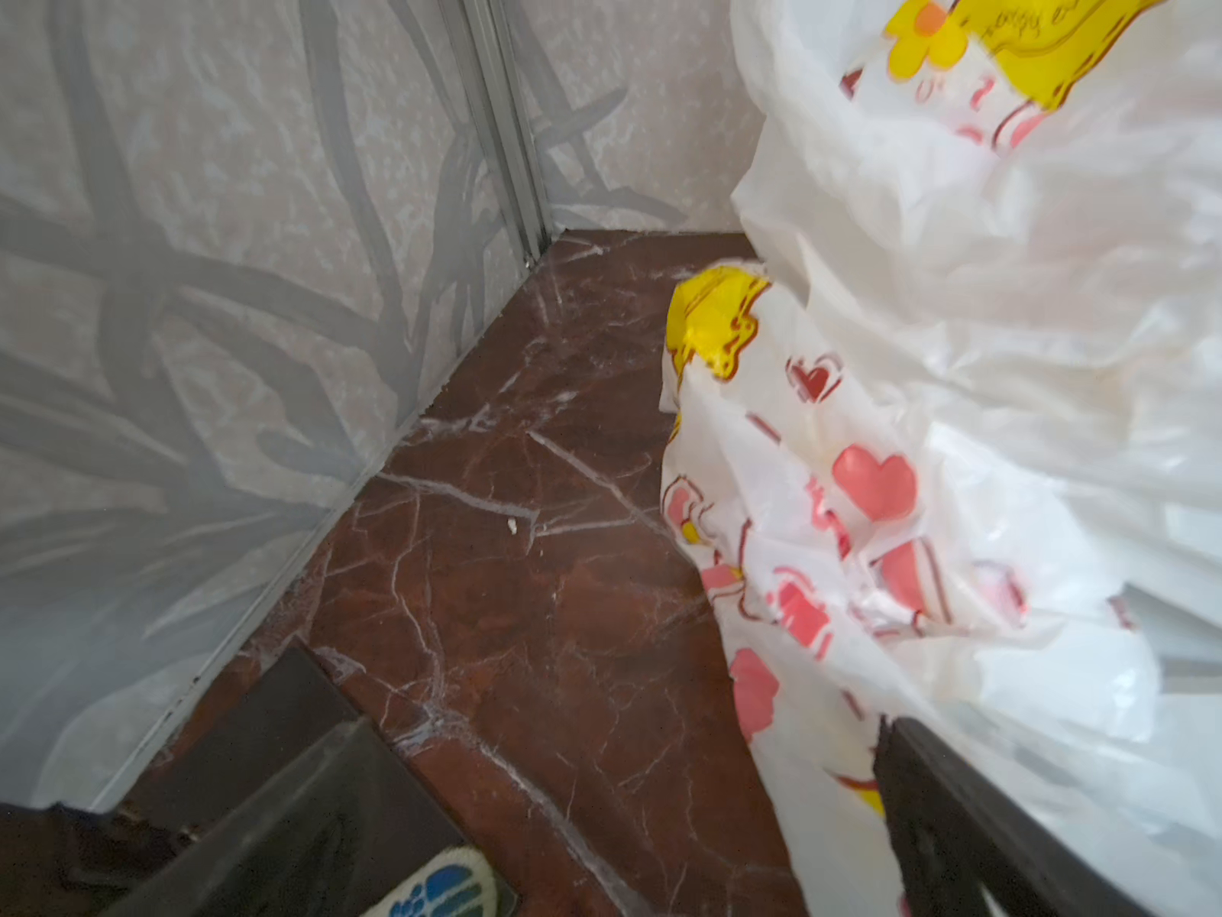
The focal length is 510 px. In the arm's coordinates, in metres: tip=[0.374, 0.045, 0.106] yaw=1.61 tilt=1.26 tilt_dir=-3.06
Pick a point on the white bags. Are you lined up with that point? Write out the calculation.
White bags: at (1007, 398)
Going straight down, the gripper lands at: (663, 851)
Error right in the image ≈ 0.096 m
Error up in the image ≈ 0.066 m
Image right, in the arm's axes = (cos(yaw), sin(yaw)) = (cos(1.61), sin(1.61)) = (-0.039, 0.999)
Image up, in the arm's axes = (-sin(yaw), cos(yaw)) = (-0.999, -0.039)
Move = error right · image right + error up · image up = 0.096 · (-0.039, 0.999) + 0.066 · (-0.999, -0.039) = (-0.070, 0.093) m
New position = tip + move = (0.374, 0.045) + (-0.070, 0.093) = (0.304, 0.138) m
Distance to move = √((-0.070)² + 0.093²) = 0.116 m
Lined up (within 0.02 m)? 0.116 ≥ 0.02, so no
